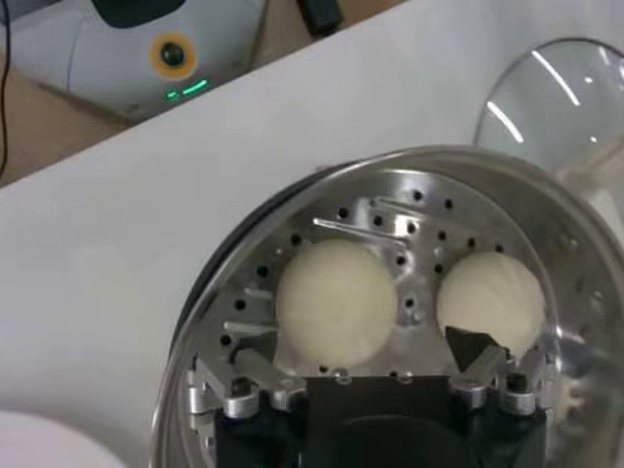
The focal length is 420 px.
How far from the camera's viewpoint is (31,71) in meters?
0.92

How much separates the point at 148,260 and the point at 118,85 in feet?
2.23

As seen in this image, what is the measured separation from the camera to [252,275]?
257mm

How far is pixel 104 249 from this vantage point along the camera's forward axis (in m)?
0.39

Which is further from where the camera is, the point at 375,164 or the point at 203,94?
the point at 203,94

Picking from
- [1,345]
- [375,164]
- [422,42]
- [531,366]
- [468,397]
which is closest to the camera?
[468,397]

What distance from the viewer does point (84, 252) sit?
1.253ft

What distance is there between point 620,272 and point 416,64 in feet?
0.96

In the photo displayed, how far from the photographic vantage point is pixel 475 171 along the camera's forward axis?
23.8 cm

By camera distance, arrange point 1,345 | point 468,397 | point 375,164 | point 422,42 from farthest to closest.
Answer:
point 422,42, point 1,345, point 375,164, point 468,397

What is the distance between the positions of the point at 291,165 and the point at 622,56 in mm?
433

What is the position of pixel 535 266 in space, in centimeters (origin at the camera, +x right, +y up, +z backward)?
(16.8, -2.4, -30.2)

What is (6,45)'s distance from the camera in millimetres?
898

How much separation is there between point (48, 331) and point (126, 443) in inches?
4.91

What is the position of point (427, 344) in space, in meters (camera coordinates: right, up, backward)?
(0.081, -0.077, -0.287)

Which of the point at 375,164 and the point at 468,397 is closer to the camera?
the point at 468,397

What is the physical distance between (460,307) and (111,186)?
30.8 centimetres

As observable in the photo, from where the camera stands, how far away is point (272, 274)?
0.853 feet

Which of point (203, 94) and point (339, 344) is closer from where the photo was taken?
point (339, 344)

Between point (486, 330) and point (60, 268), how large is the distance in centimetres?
34.8

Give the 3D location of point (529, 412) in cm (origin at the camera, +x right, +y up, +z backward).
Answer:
(7.8, -6.4, -14.3)

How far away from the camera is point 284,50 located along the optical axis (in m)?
1.22

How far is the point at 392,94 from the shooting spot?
433 mm
